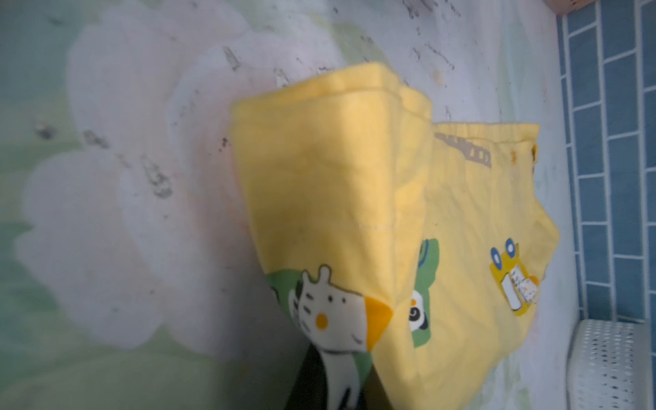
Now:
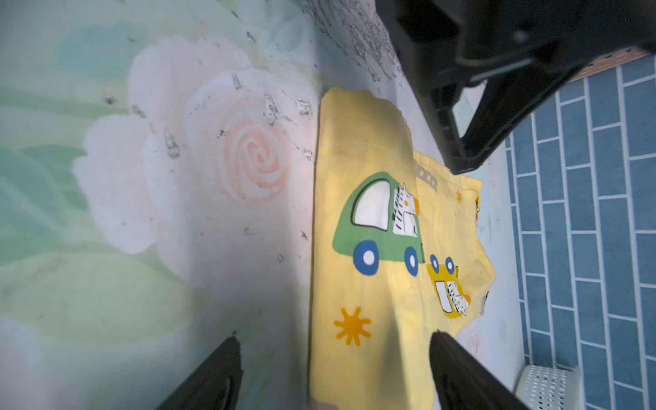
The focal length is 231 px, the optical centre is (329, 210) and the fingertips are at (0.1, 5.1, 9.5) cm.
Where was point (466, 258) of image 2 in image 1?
[525, 227]
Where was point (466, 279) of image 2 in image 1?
[529, 254]
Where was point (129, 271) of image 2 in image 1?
[139, 367]
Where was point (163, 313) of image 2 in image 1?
[193, 404]
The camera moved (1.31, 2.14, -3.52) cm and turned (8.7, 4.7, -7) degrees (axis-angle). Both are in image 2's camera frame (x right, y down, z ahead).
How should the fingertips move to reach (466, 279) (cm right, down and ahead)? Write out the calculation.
In image 1: (529, 254)
Lens distortion: small
Without the rotation = (529, 254) rotated by (-8.7, -4.7, 7) degrees = (498, 311)
Parallax in x = 498 - 466 = 32 px
Pixels from centre = 498 - 329 = 169 px
Depth = (focal length * move right - pixels from centre * move ahead) / parallax = (231 * 1.31 - 169 * (-3.52)) / 32 = (302.61 - (-594.88)) / 32 = 897.49 / 32 = 28.0 cm
Right of the camera: about 16.6 cm
Down from the camera: about 7.8 cm
Offset = (right, down, depth) - fingertips = (16.6, 7.8, 28.0) - (0.1, 5.1, 9.5) = (16.5, 2.7, 18.5) cm
If I closed now, would that point be between the fingertips? no
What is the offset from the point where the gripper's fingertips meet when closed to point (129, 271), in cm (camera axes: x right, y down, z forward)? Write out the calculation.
In image 1: (139, 367)
Lens distortion: small
Without the rotation = (139, 367) rotated by (-8.7, -4.7, 7) degrees = (52, 409)
Parallax in y = 409 - 271 = 138 px
Pixels from centre = 409 - 210 = 199 px
Depth = (focal length * move down - pixels from centre * move ahead) / parallax = (231 * 2.14 - 199 * (-3.52)) / 138 = (494.34 - (-700.48)) / 138 = 1194.82 / 138 = 8.7 cm
Right of the camera: about -7.6 cm
Down from the camera: about 2.1 cm
Offset = (right, down, depth) - fingertips = (-7.6, 2.1, 8.7) - (0.1, 5.1, 9.5) = (-7.7, -3.0, -0.8) cm
If I closed now, would that point be between the fingertips? no
